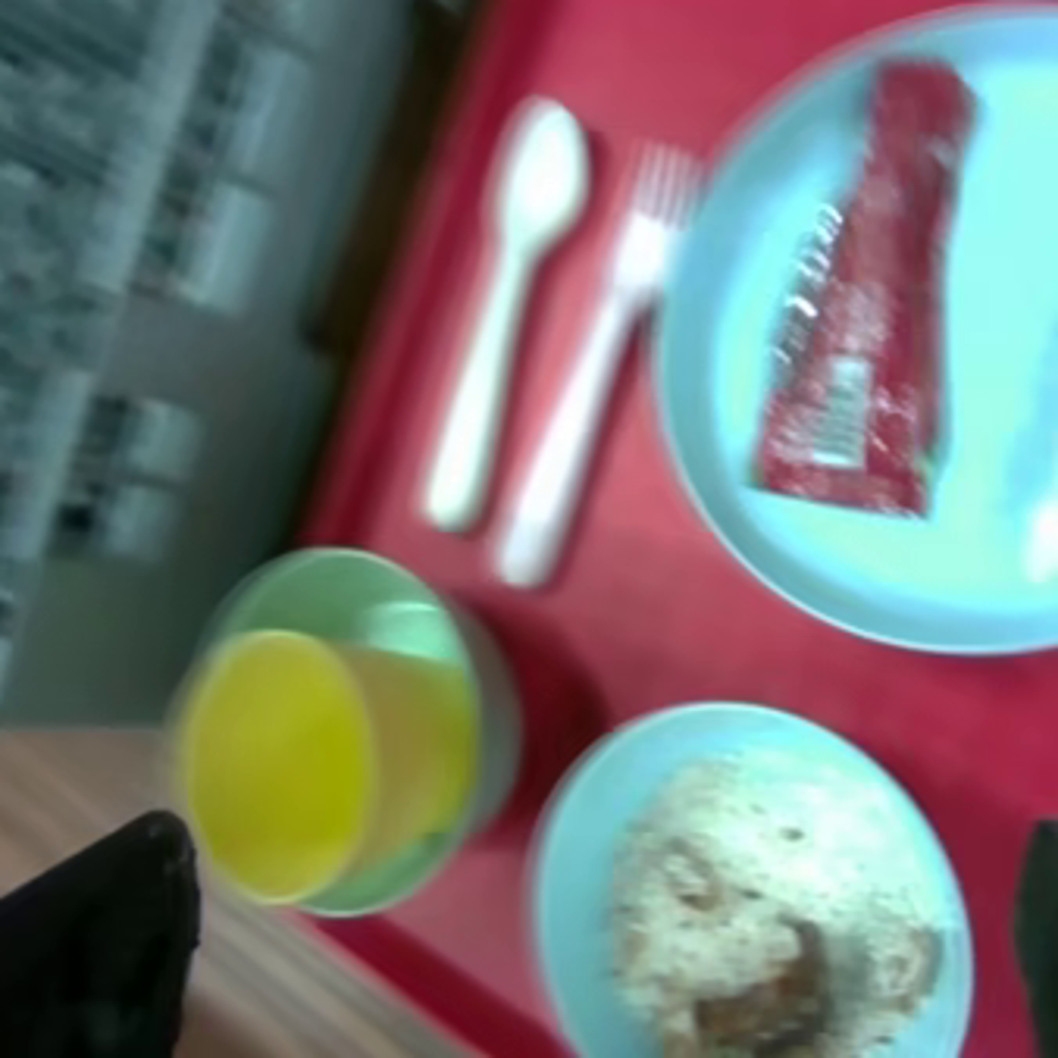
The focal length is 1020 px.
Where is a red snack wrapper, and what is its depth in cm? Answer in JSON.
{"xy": [859, 389], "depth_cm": 30.9}
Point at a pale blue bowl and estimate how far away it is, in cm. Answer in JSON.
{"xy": [687, 734], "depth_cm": 30.3}
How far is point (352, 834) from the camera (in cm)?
28.5
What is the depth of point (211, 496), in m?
0.39
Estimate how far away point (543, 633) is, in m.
0.36
